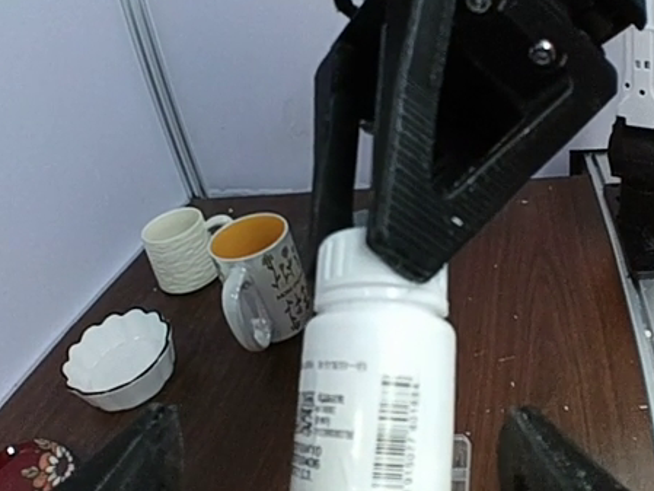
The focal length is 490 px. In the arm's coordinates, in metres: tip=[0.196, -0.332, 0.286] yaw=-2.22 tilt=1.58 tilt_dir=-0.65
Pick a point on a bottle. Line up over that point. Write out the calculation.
Bottle: pixel (376, 389)
Spot straight below the gripper: (342, 436)
Error right in the image ≈ 0.010 m
Error up in the image ≈ -0.002 m
Image right, in the arm's axes = (cos(yaw), sin(yaw)) = (cos(-2.22), sin(-2.22)) = (-0.605, -0.797)
Image up, in the arm's axes = (-sin(yaw), cos(yaw)) = (0.797, -0.605)
Move = error right × image right + error up × image up = 0.010 × (-0.605, -0.797) + (-0.002) × (0.797, -0.605) = (-0.008, -0.007) m
Target = tip + move = (0.196, -0.332) + (-0.008, -0.007) = (0.188, -0.339) m
Length of the move = √((-0.008)² + (-0.007)²) = 0.011 m
Already lined up (within 0.02 m)? 0.011 < 0.02, so yes
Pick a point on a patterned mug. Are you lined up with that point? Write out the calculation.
Patterned mug: pixel (267, 297)
Spot straight below the gripper: (342, 436)
Error right in the image ≈ -0.122 m
Error up in the image ≈ 0.330 m
Image right, in the arm's axes = (cos(yaw), sin(yaw)) = (cos(-2.22), sin(-2.22)) = (-0.605, -0.797)
Image up, in the arm's axes = (-sin(yaw), cos(yaw)) = (0.797, -0.605)
Move = error right × image right + error up × image up = -0.122 × (-0.605, -0.797) + 0.330 × (0.797, -0.605) = (0.337, -0.102) m
Target = tip + move = (0.196, -0.332) + (0.337, -0.102) = (0.533, -0.434) m
Length of the move = √(0.337² + (-0.102)²) = 0.352 m
Lined up (within 0.02 m)? 0.352 ≥ 0.02, so no
